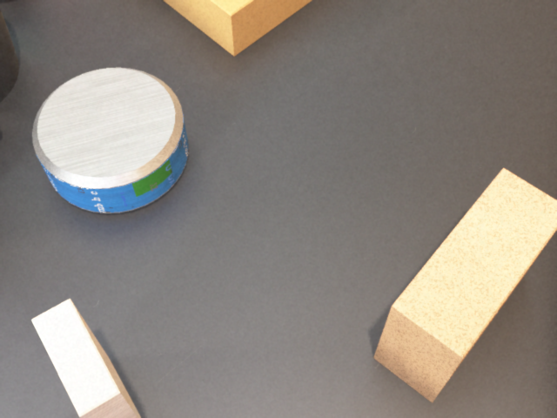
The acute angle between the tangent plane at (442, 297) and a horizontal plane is 0°.
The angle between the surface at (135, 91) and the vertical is 90°.
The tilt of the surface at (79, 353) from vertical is 90°.
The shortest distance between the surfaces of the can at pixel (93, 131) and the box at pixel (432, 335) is 150 mm.
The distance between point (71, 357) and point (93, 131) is 152 mm.
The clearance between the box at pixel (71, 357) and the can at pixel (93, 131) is 84 mm.
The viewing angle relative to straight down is 30°.
